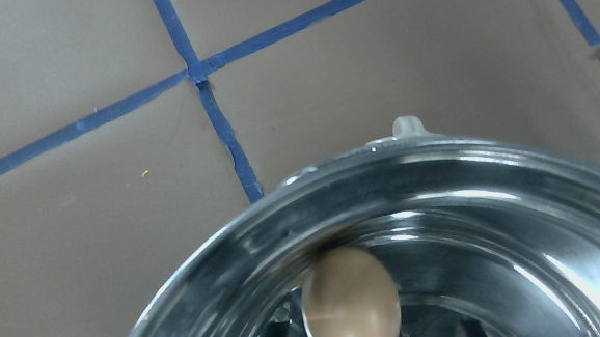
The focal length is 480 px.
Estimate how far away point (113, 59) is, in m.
0.306
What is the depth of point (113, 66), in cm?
30.5
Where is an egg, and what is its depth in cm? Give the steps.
Pixel: (351, 310)
Endpoints: (303, 311), (400, 311)
Size in the image = 400 - 303 = 97 px
Physical size ≈ 4.1 cm
Depth = focal length · physical size / size in the image = 480 · 4.1 / 97 = 20.3 cm
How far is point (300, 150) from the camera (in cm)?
29.6
